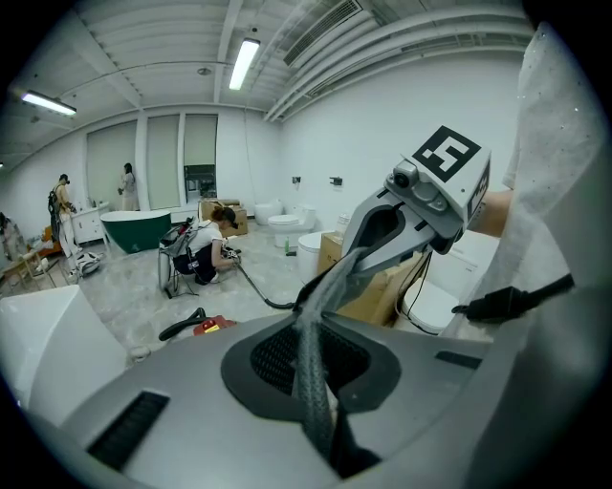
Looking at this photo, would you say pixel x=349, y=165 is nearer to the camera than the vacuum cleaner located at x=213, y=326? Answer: No.
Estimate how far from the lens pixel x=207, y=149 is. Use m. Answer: 2.590 m.
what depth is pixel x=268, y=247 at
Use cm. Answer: 222.8 cm.
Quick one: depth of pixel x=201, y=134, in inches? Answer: 93.2 in.
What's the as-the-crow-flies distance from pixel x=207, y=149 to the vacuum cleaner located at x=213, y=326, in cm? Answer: 373.9 cm.
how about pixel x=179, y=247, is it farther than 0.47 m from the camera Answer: Yes.
